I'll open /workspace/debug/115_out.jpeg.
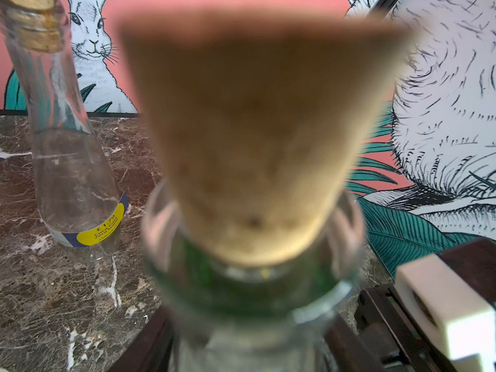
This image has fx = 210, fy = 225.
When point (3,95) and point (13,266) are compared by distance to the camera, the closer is point (13,266).
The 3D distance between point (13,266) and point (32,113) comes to 27.4 centimetres.
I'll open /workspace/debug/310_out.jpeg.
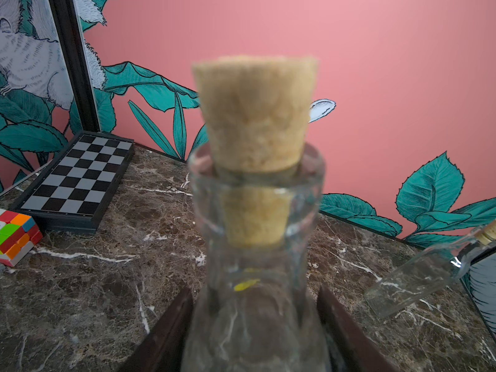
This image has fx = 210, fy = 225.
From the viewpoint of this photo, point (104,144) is 52.2 centimetres away.
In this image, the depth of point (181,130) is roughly 58.7 centimetres.
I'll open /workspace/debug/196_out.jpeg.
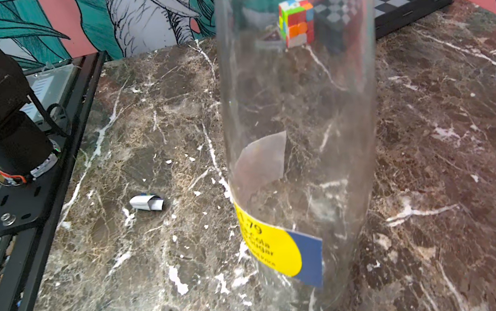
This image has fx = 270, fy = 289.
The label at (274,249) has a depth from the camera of 14.3 centimetres.
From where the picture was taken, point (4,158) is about 33.8 centimetres away.
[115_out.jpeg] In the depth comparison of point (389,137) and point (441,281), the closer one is point (441,281).
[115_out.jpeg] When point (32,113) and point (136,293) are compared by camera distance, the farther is point (136,293).
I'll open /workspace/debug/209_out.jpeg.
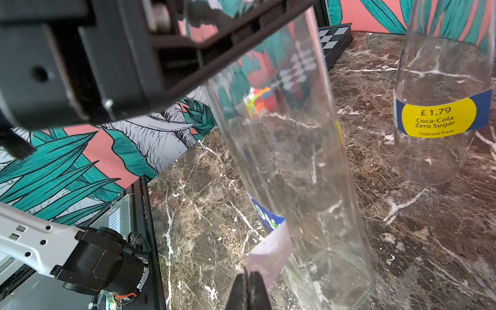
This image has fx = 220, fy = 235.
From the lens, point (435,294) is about 22.5 centimetres away.
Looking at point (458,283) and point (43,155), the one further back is point (43,155).
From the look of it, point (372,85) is 44.6 centimetres from the camera.
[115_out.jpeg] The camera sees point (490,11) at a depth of 42.9 centimetres.
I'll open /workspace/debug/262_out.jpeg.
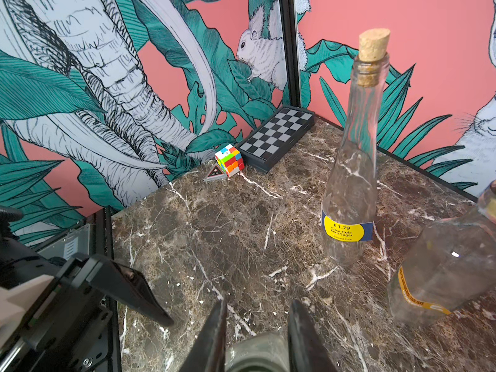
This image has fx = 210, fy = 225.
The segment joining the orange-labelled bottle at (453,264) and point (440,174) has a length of 39.2 centimetres.
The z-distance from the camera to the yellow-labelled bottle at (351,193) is 25.7 centimetres.
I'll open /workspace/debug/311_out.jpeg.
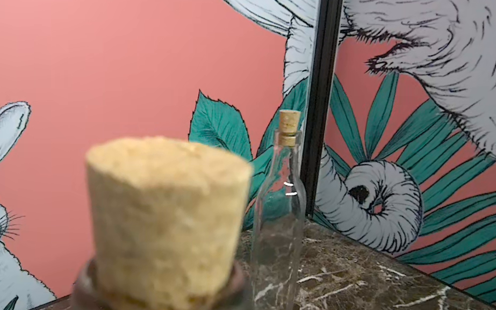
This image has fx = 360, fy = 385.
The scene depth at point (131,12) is 51.9 centimetres.
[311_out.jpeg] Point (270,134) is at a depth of 79.4 centimetres.
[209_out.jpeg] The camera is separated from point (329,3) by 65.6 centimetres.
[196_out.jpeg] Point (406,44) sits 43.9 centimetres from the camera.
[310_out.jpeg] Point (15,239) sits 33.4 centimetres from the camera.
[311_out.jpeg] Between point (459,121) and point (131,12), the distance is 54.4 centimetres.
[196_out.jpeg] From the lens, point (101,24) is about 58.5 centimetres away.
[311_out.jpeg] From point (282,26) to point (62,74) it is 44.1 centimetres.
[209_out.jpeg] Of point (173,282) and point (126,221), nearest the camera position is point (173,282).
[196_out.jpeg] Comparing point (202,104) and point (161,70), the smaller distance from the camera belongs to point (202,104).
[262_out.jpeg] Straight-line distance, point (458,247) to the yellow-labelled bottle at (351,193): 10.7 centimetres.
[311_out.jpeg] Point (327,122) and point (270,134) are 13.8 centimetres apart.
